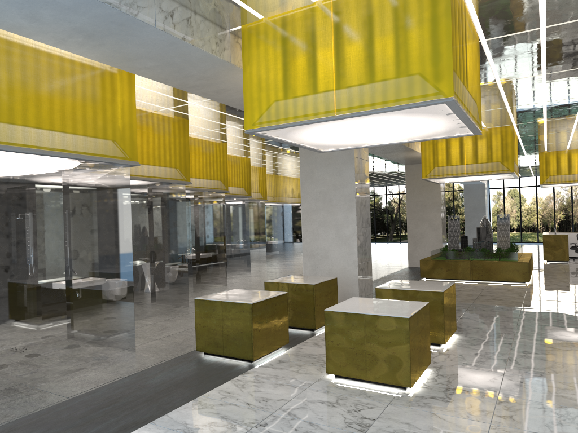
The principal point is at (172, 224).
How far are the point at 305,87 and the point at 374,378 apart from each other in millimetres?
4616

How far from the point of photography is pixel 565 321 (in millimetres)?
11630

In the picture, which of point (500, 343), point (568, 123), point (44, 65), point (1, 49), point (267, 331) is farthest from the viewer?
point (568, 123)

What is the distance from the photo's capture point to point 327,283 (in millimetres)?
11737

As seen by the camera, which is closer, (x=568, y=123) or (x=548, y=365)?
(x=548, y=365)

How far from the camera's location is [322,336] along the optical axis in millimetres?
10856

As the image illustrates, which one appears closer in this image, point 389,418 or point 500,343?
point 389,418

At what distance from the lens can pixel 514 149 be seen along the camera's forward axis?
59.6 ft

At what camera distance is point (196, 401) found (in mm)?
7126

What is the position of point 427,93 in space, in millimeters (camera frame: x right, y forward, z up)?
(3401, 6396, 1735)

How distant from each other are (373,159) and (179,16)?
22855 millimetres

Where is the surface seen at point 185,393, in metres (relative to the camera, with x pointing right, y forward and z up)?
(0.20, 7.47, -2.63)

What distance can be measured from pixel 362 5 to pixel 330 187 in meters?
7.57

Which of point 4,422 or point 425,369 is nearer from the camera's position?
point 4,422

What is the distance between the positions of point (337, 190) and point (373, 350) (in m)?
7.18

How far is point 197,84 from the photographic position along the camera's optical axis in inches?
372

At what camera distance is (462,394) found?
23.3ft

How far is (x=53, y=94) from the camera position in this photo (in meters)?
8.32

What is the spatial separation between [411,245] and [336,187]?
1402 cm

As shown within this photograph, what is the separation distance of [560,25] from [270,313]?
23.5ft

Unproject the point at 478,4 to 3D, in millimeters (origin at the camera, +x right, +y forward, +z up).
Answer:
(4761, 7465, 3398)

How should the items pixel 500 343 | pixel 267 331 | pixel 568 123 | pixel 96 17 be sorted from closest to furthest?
pixel 96 17 → pixel 267 331 → pixel 500 343 → pixel 568 123

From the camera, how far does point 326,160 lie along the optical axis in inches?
551
